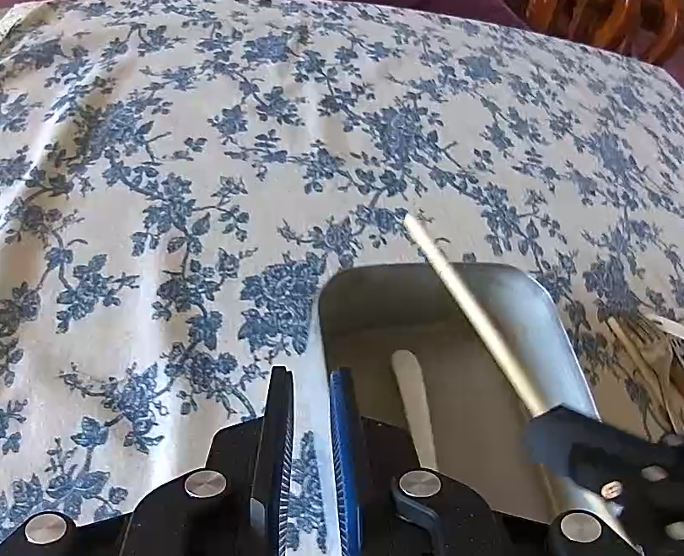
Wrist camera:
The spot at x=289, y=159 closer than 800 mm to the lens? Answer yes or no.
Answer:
yes
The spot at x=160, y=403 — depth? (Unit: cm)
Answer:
23.4 cm
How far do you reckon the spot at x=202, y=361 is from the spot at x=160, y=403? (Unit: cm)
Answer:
3.2 cm
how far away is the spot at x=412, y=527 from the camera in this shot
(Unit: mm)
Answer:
75 mm
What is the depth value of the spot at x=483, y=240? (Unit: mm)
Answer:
347 mm
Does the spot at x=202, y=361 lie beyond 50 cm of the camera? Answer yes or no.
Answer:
no
